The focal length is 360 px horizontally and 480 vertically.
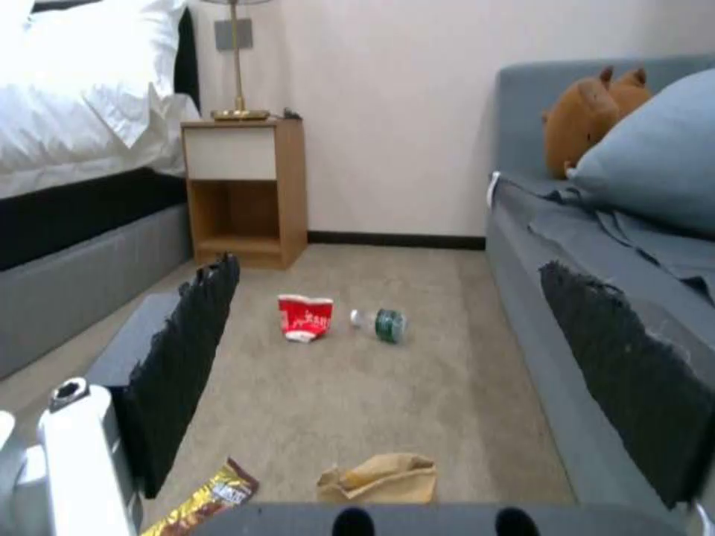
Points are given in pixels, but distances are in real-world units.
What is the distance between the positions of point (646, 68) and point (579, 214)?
0.926 m

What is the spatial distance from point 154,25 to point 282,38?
0.517m

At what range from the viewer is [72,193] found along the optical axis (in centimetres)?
103.3

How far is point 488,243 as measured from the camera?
142.8 cm

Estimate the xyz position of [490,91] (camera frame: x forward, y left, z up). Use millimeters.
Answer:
(1470, -542, 546)

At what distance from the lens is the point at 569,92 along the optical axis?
103.0 cm

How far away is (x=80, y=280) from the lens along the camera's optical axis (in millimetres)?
1025

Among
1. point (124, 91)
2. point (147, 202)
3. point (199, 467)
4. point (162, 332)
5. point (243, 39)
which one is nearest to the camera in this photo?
point (162, 332)

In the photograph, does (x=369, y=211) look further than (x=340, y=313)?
Yes

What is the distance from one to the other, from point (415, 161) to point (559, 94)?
0.567 m

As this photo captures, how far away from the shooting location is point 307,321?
1013mm

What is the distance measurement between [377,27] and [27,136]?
1.205 meters

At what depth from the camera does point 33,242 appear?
0.933 metres

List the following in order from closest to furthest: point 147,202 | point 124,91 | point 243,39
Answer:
1. point 124,91
2. point 147,202
3. point 243,39

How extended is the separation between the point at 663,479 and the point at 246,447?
701 mm

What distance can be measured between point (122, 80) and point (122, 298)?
0.515m

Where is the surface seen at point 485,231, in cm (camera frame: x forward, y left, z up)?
(158.6, -56.3, 12.7)

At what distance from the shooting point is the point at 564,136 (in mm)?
1023

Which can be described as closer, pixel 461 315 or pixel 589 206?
pixel 589 206

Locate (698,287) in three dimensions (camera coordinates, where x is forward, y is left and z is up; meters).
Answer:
(0.403, -0.383, -0.015)

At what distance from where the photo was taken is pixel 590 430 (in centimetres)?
51.8

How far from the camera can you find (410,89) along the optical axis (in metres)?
1.528

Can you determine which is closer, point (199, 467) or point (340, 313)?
point (199, 467)
